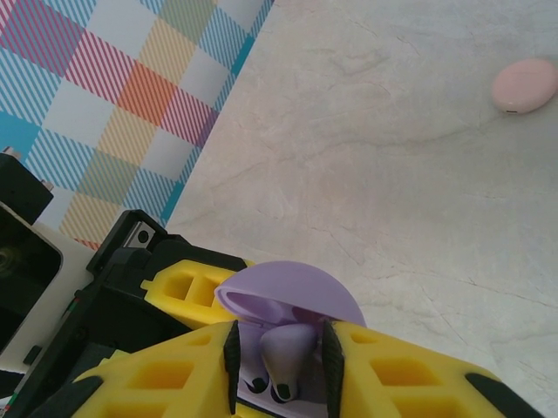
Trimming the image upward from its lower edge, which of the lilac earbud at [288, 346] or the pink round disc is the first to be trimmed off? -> The lilac earbud
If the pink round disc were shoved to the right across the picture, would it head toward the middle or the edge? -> The edge
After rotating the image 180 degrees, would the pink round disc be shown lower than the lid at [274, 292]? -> Yes
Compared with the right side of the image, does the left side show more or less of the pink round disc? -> Less
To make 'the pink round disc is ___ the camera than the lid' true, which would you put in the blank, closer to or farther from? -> Farther from
